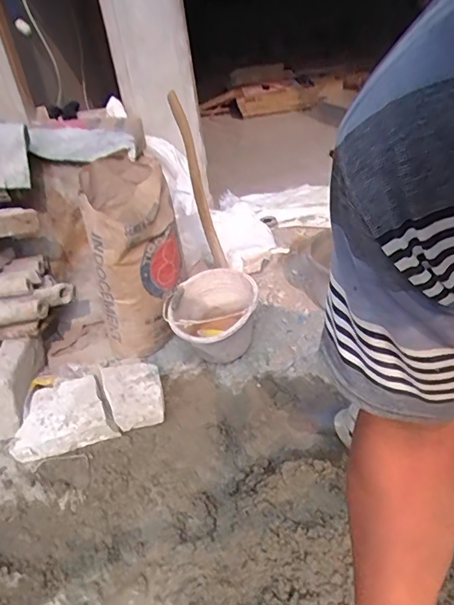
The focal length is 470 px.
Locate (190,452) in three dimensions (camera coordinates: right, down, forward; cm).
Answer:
(-9.4, 39.1, 122.7)

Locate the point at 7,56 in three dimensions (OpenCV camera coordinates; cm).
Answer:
(-108.7, -122.0, 233.4)

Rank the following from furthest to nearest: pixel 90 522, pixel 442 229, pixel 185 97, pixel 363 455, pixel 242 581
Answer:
pixel 185 97 → pixel 90 522 → pixel 242 581 → pixel 363 455 → pixel 442 229

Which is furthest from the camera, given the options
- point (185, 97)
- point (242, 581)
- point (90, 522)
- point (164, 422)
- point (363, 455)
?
point (185, 97)

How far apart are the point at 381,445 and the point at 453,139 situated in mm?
258

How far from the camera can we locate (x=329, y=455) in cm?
118.7

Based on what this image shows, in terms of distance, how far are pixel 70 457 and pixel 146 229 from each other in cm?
62.9

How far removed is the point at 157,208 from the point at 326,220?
0.976 m

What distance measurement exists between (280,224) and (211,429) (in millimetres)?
1079

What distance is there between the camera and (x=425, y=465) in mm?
374

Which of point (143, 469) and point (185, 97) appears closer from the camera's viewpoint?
point (143, 469)

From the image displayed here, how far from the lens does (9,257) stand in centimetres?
139.6

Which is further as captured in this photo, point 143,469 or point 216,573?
point 143,469

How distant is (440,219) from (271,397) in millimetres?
1157

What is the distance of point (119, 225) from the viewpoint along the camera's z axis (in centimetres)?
119.2

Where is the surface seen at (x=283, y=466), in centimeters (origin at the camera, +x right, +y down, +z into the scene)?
(13.1, 38.2, 109.7)

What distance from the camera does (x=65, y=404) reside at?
4.223 ft

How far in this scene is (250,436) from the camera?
1.256m

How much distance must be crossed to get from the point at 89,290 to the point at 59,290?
0.433 m

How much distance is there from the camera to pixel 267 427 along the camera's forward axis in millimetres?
1277

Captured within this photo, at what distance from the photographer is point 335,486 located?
1.043 metres

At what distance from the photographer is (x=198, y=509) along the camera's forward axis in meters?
1.131

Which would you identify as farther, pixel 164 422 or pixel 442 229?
pixel 164 422
